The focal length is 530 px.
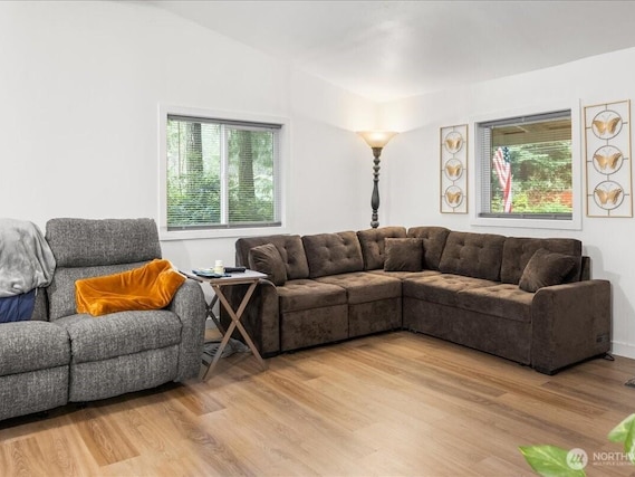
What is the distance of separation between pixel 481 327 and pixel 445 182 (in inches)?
70.8

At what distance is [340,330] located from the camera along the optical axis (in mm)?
4379

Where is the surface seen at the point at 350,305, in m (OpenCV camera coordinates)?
(0.28, 0.56, 4.45)

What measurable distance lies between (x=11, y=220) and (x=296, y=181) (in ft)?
8.65

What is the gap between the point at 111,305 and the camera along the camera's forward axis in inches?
129

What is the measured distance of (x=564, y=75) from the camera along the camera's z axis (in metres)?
4.32

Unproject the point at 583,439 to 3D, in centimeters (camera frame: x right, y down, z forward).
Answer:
(131, 99, 262)

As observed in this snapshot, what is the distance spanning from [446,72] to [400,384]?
2920mm

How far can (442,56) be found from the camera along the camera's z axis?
178 inches

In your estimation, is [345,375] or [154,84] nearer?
[345,375]

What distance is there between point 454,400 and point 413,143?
3224 mm

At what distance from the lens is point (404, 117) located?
5.79 m

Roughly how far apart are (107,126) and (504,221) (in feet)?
11.5

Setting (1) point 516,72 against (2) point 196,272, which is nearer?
(2) point 196,272

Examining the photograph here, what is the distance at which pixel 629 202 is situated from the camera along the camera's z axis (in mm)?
3928

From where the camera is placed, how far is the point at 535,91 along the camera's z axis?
14.9ft

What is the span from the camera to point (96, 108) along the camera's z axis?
13.7ft

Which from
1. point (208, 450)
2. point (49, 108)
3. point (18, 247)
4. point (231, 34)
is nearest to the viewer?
point (208, 450)

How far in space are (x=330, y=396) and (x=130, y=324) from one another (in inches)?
50.0

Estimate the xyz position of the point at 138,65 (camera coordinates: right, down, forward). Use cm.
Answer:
(-147, -142, 436)

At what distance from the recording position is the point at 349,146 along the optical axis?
228 inches

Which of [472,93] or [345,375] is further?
[472,93]

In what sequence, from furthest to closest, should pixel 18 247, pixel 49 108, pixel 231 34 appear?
pixel 231 34 → pixel 49 108 → pixel 18 247
